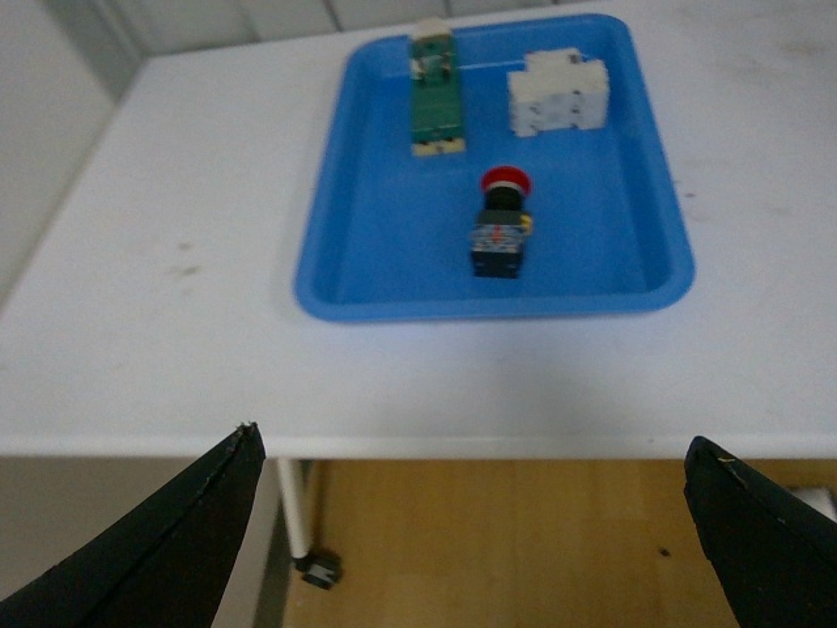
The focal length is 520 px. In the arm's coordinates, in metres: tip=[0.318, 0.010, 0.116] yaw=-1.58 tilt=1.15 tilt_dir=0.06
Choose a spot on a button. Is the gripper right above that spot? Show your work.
Button: pixel (500, 229)
Spot straight below the gripper: (491, 595)
Gap right in the image ≈ 0.023 m
Gap up in the image ≈ 0.220 m
Image right, in the arm's axes = (cos(yaw), sin(yaw)) = (cos(-1.58), sin(-1.58)) = (-0.009, -1.000)
Image up, in the arm's axes = (-sin(yaw), cos(yaw)) = (1.000, -0.009)
Move = gap right * image right + gap up * image up = 0.023 * (-0.009, -1.000) + 0.220 * (1.000, -0.009) = (0.220, -0.025) m
New position = tip + move = (0.318, 0.010) + (0.220, -0.025) = (0.538, -0.015) m
Length of the move = sqrt(0.220^2 + (-0.025)^2) = 0.221 m
Lined up (within 0.02 m)? 0.221 >= 0.02, so no
